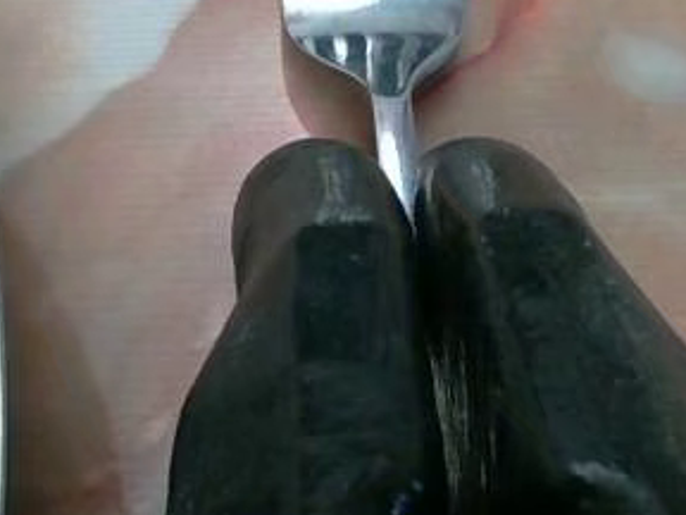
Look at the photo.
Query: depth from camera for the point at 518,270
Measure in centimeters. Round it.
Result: 7 cm.
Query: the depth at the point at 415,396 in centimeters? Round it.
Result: 6 cm.
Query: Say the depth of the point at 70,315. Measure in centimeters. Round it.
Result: 10 cm.
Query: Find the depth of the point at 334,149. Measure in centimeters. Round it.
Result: 10 cm.
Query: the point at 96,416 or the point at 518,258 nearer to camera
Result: The point at 518,258.
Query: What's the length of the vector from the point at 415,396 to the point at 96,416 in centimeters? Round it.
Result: 4 cm.
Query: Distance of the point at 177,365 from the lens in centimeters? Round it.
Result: 10 cm.
